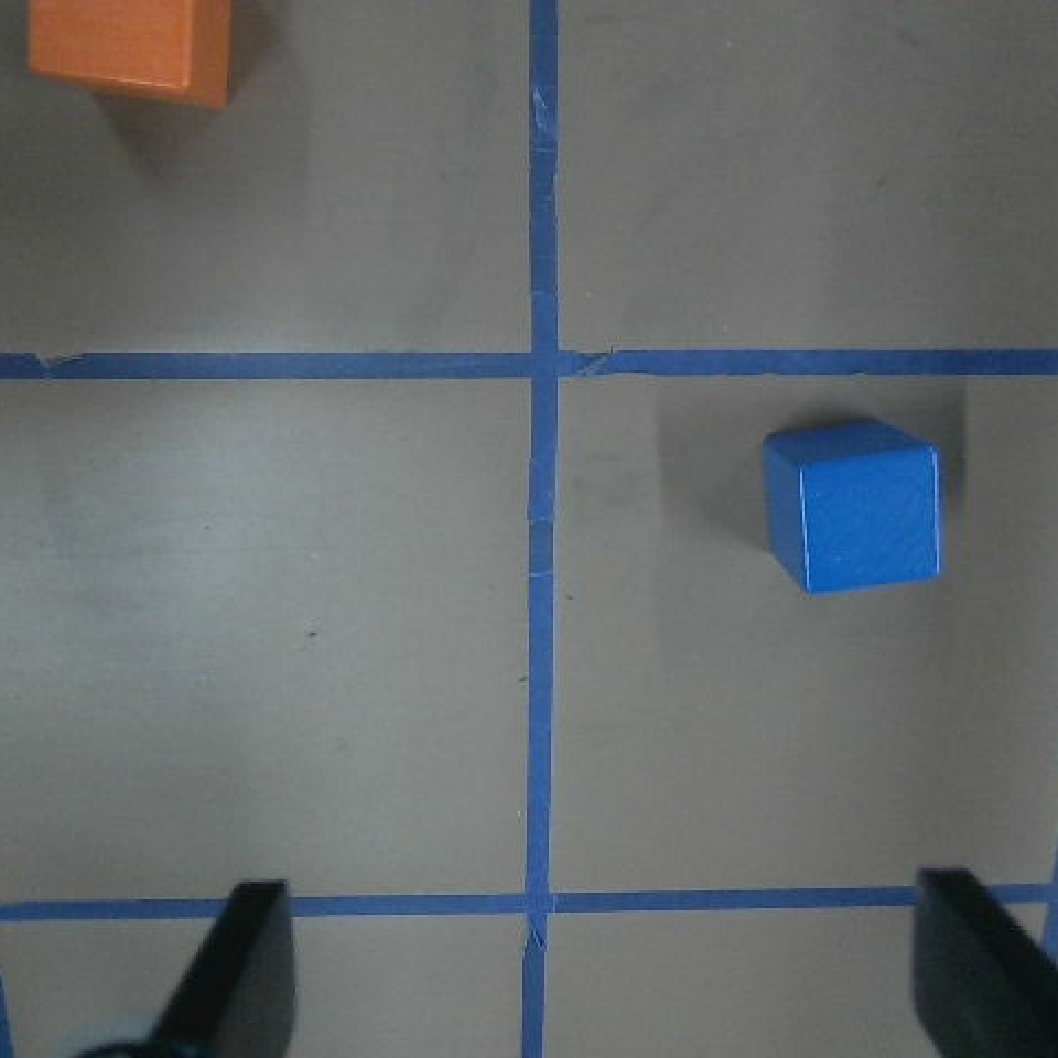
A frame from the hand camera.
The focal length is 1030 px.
[INFO] estimated width of the blue block: 3 in
